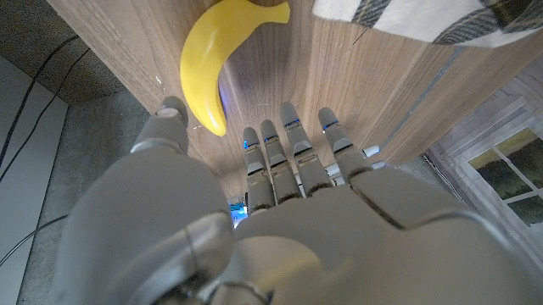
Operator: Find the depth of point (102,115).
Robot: 1082 mm
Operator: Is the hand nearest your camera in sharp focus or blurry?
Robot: Blurry close to the camera
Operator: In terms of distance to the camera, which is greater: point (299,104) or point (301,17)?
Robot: point (299,104)
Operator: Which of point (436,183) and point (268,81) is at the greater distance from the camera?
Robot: point (436,183)
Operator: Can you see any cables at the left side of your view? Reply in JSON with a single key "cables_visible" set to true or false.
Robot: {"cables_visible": true}
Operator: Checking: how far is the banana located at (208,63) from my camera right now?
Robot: 176 mm
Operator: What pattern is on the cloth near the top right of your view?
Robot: Dark and white checks
